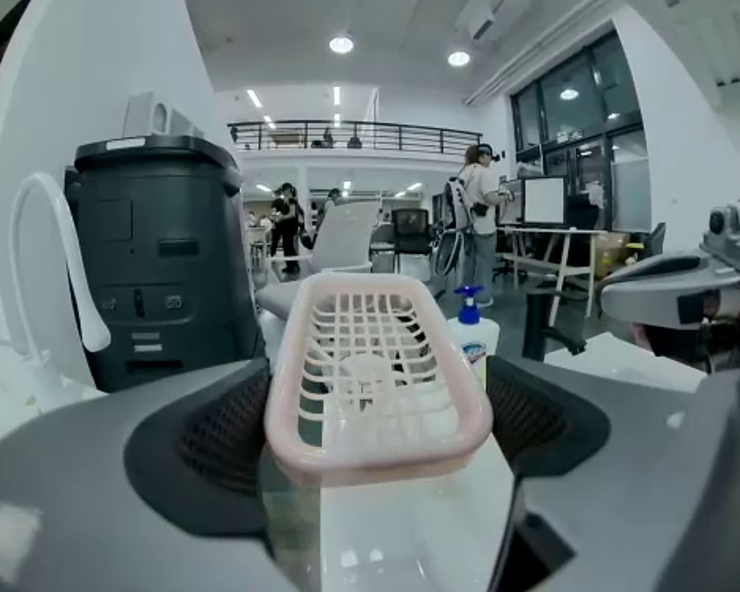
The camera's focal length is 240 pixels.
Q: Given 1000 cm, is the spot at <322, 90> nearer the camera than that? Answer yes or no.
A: Yes.
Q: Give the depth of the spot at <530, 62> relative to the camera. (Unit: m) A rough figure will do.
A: I'd estimate 2.74 m.
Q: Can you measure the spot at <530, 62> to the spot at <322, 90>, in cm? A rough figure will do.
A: 473 cm
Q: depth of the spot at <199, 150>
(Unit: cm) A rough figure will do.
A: Around 51 cm.
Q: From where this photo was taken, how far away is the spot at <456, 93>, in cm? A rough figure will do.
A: 464 cm.
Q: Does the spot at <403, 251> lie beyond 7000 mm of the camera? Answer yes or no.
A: No.
